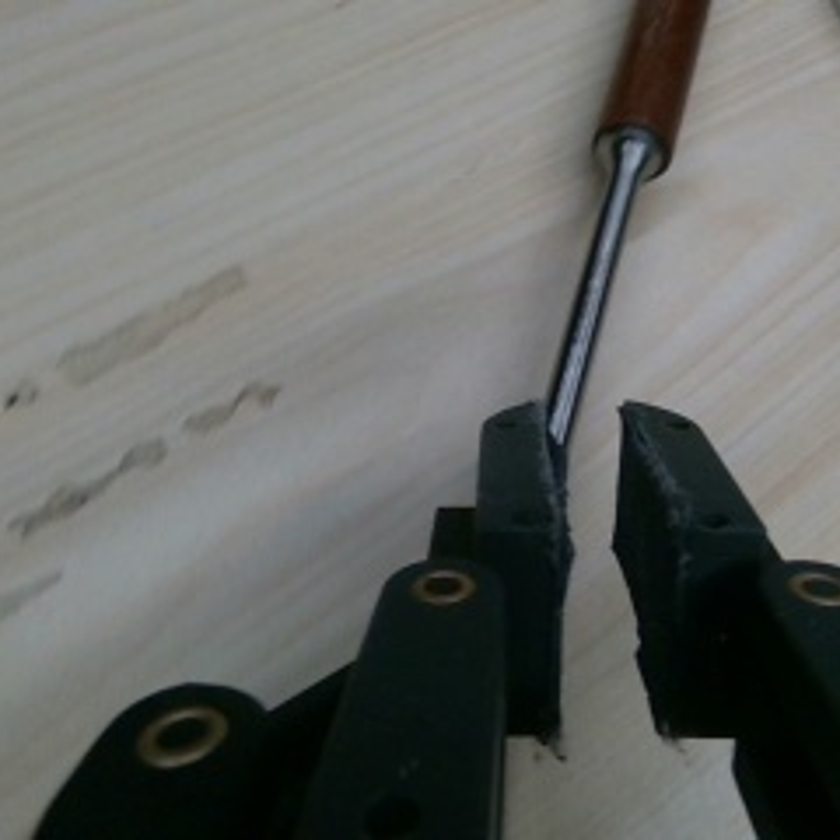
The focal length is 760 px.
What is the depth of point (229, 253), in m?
0.164
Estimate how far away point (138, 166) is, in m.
0.169
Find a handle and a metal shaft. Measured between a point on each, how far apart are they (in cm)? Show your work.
Handle: at (659, 54), depth: about 16.7 cm
Metal shaft: at (635, 155), depth: about 15.9 cm
Offset in the image plane: about 2.6 cm
Depth offset = 16.7 - 15.9 = 0.8 cm
Total distance = sqrt(offset in the image plane^2 + depth offset^2) = sqrt(2.6^2 + 0.8^2) = 2.7 cm
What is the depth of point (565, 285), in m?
0.167
